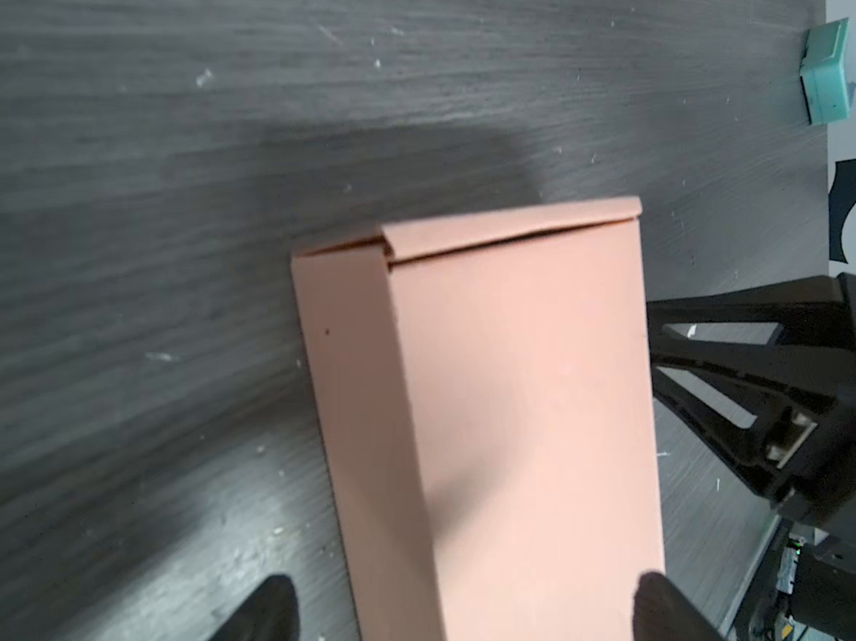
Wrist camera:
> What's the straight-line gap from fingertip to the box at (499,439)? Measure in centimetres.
About 3.6cm.
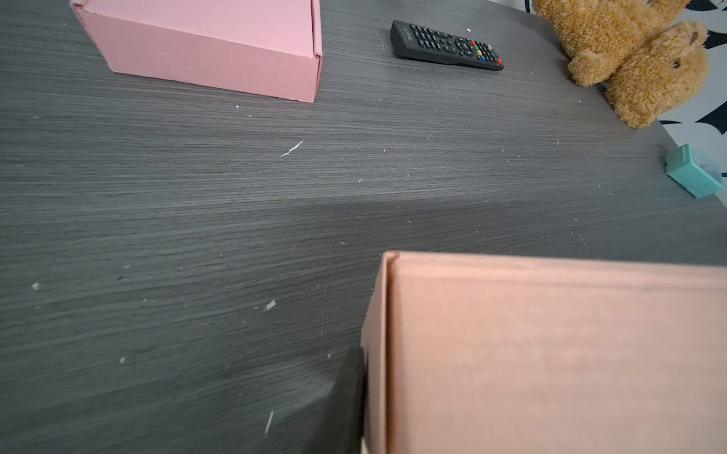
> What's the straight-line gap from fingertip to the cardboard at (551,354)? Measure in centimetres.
About 6.0cm.
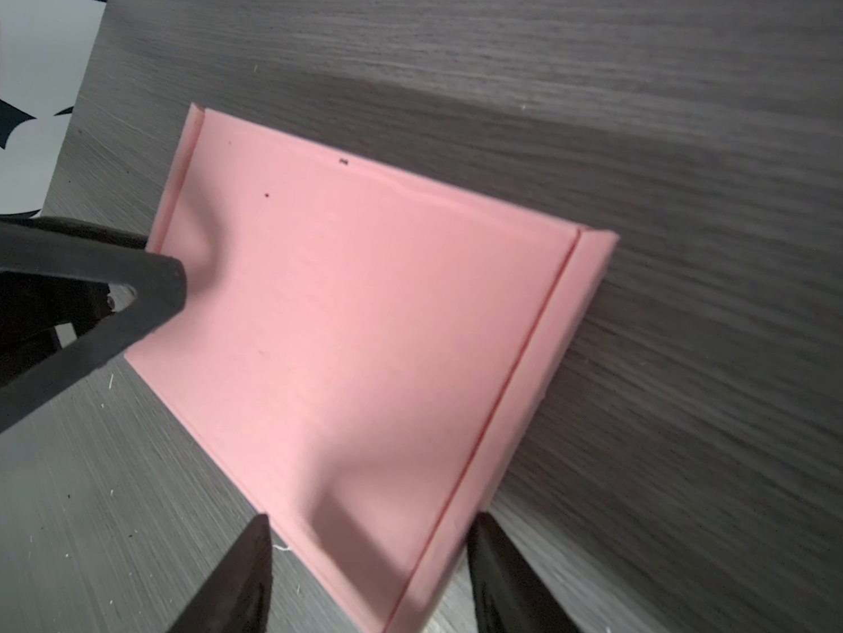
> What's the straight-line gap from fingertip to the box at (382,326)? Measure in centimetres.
About 4.8cm.
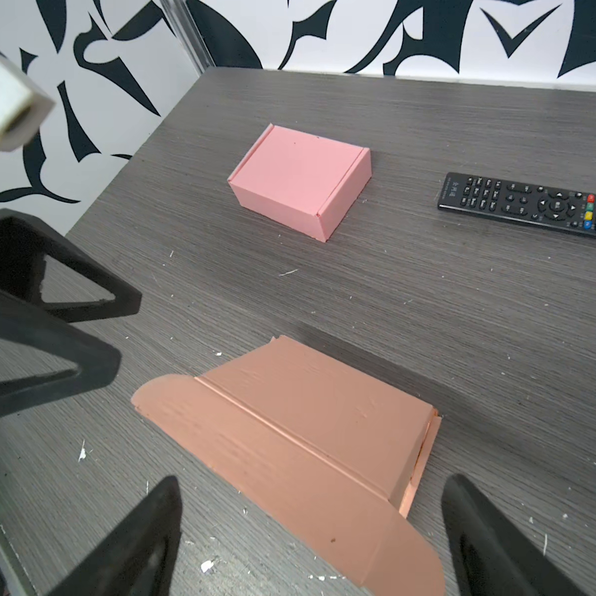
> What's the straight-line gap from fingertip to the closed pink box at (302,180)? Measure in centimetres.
About 35.2cm.
